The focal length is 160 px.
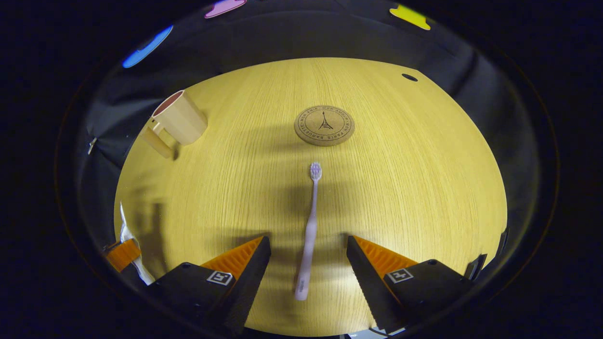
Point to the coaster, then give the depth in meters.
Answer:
[324, 125], 0.220 meters

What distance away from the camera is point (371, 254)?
99 millimetres

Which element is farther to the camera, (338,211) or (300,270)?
(338,211)

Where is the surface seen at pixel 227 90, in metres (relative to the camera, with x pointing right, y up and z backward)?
(-0.204, 0.248, -0.339)

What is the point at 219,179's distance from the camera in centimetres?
19.7

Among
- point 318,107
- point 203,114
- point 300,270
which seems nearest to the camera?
point 300,270

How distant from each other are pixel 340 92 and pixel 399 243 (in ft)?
1.01

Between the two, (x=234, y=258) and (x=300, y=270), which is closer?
(x=234, y=258)

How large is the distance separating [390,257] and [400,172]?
13.0 centimetres

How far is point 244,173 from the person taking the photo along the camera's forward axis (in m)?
0.20

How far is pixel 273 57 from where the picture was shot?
0.40 meters

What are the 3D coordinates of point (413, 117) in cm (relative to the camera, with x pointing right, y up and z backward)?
(21.6, 11.6, -22.7)

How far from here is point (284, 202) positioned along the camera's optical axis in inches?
6.81

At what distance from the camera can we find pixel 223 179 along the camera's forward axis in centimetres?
19.6

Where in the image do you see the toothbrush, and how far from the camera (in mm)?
[310,226], 151 mm

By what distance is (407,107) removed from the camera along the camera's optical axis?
0.24 m

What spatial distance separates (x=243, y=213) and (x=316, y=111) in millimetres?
203

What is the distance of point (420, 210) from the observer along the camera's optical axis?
0.15 metres

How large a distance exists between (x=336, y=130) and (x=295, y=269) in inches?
8.25
